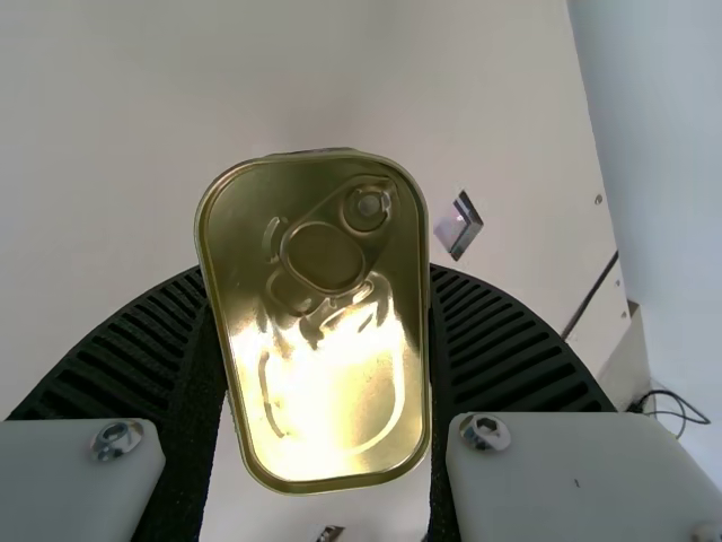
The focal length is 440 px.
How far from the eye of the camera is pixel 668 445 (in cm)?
6.4

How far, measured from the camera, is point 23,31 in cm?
19.4

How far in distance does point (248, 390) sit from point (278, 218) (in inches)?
1.75

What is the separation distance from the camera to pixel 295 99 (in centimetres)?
28.6

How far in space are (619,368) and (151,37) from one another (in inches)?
43.35

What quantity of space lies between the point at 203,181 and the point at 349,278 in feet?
0.628

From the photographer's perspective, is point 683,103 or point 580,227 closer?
point 683,103

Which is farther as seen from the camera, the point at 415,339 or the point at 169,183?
the point at 169,183

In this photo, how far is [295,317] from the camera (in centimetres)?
11.0

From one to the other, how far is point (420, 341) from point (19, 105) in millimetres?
216

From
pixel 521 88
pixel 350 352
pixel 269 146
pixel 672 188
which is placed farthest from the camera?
pixel 672 188

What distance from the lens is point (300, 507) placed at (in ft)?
1.371

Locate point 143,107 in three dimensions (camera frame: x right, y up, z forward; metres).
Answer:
(-0.116, 0.083, 0.234)

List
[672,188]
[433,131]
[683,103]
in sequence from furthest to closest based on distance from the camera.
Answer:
[672,188] → [683,103] → [433,131]

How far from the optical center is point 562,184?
1.765 ft

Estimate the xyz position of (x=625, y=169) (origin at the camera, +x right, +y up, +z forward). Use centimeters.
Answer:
(36.9, 13.1, 60.8)

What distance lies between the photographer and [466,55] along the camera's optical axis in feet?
1.200

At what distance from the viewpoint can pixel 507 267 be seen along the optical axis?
1.722ft

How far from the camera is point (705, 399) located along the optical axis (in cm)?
108.6

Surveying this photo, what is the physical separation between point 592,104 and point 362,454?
0.579 metres

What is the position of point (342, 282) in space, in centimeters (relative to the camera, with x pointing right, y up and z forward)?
(-0.5, -0.5, 10.9)

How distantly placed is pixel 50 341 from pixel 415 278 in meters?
0.234

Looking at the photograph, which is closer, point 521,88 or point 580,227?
point 521,88
